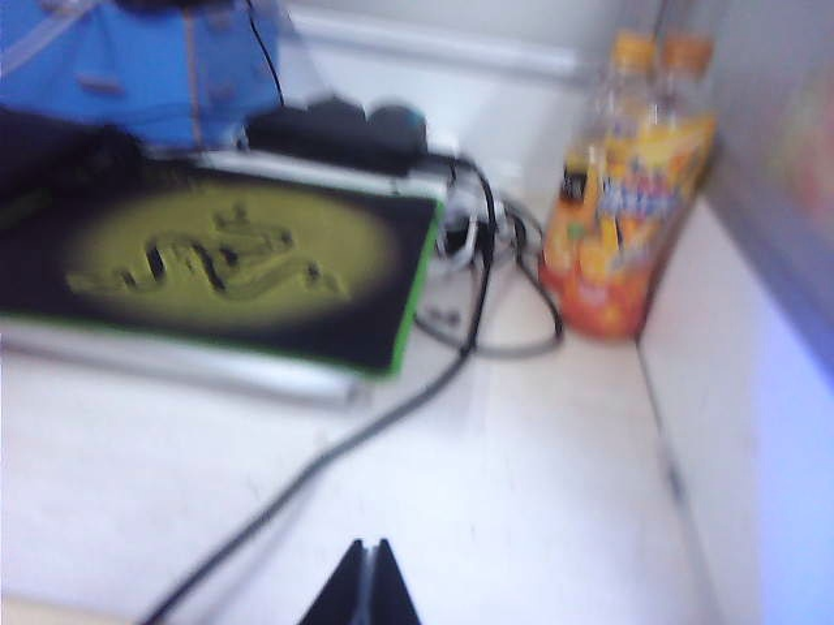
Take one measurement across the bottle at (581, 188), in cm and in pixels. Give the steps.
Real size ≈ 20.2 cm
Edges: (542, 280), (646, 37)
Size in pixels = √((646 − 542)² + (280 − 37)²) = 264 px
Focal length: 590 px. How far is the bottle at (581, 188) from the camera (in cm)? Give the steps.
Depth = focal length × real size / size in pixels = 590 × 20.2 / 264 = 45.1 cm
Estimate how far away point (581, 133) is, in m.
0.480
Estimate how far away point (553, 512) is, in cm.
32.3
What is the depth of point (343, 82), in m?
0.694
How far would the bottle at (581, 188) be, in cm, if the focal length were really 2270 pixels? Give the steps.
Depth = focal length × real size / size in pixels = 2270 × 20.2 / 264 = 173.7 cm
